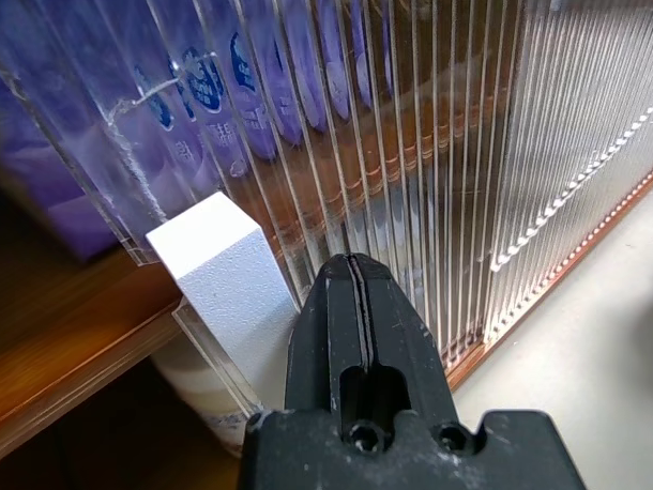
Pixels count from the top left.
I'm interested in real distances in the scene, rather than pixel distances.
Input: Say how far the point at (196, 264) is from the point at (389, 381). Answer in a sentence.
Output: The distance is about 4.6cm.
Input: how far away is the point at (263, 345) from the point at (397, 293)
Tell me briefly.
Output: Best guess: 3.3cm.
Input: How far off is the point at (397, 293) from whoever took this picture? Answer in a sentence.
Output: I'd estimate 8.9cm.
